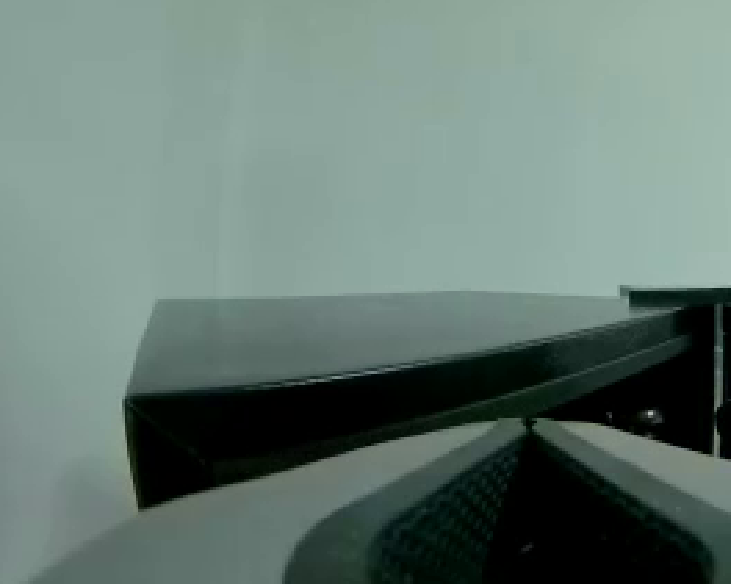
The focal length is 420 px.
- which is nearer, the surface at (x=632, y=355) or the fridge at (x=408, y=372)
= fridge at (x=408, y=372)
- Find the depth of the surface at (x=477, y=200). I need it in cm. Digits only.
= 88.5
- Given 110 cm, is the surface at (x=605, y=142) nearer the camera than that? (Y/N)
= Y.
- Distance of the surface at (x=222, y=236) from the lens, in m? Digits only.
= 0.912
